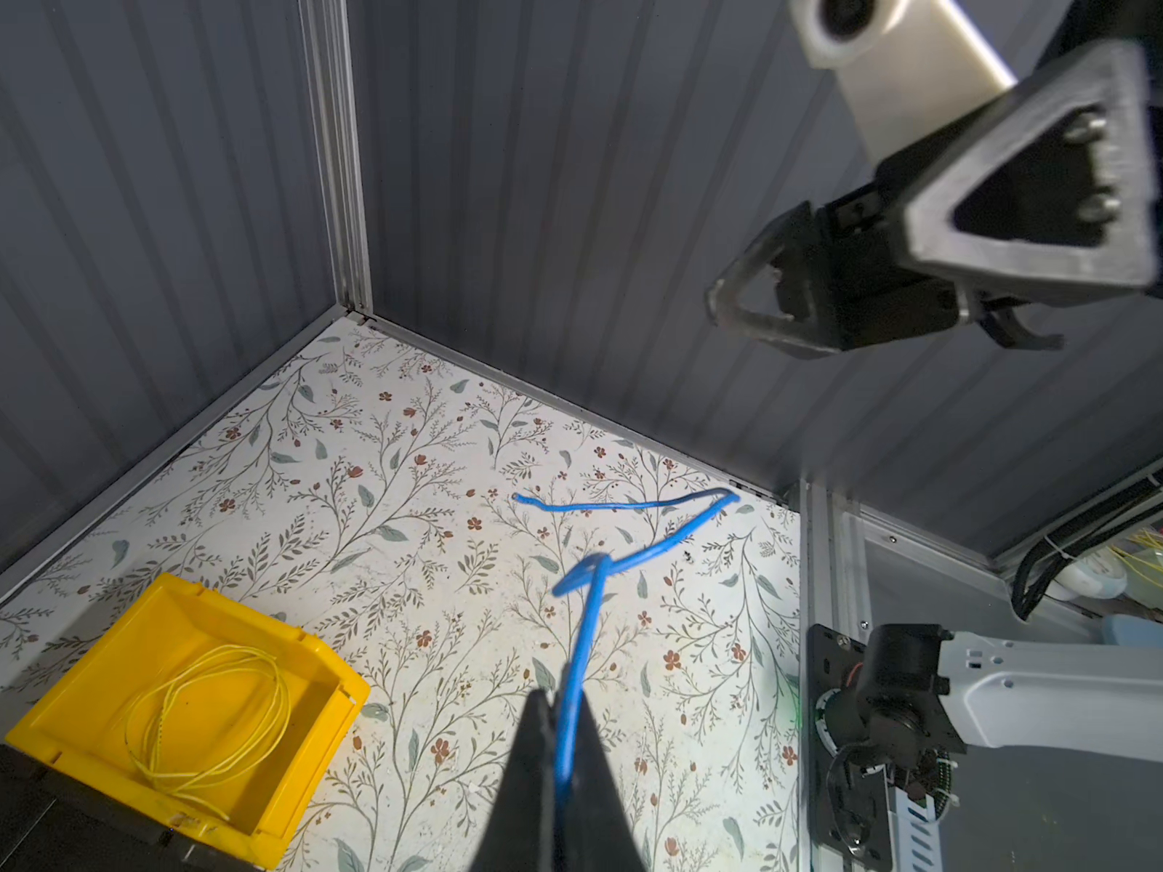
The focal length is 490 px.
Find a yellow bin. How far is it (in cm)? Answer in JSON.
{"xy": [182, 619], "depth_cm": 40.9}
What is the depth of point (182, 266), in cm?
50.5
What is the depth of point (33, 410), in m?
0.427
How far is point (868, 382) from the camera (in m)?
0.581
